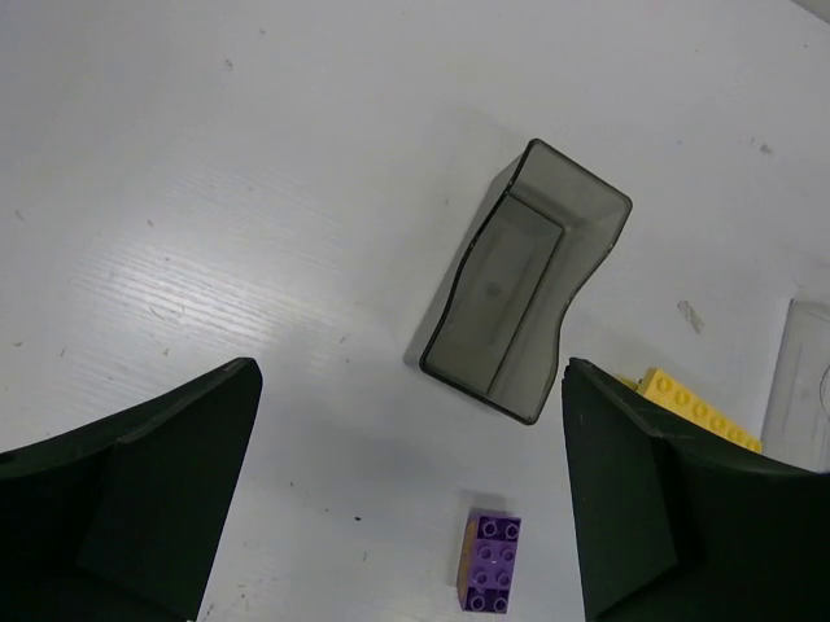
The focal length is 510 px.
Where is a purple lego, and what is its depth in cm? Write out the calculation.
Location: (490, 534)
Endpoints: (461, 559), (512, 566)
Apparent span = √((512 - 461)² + (566 - 559)²) = 51 px
Physical span ≈ 3.4 cm
Distance = focal length · physical span / apparent span = 510 · 3.4 / 51 = 34.0 cm
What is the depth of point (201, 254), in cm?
32.0
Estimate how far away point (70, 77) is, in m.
0.309
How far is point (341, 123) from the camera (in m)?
0.347
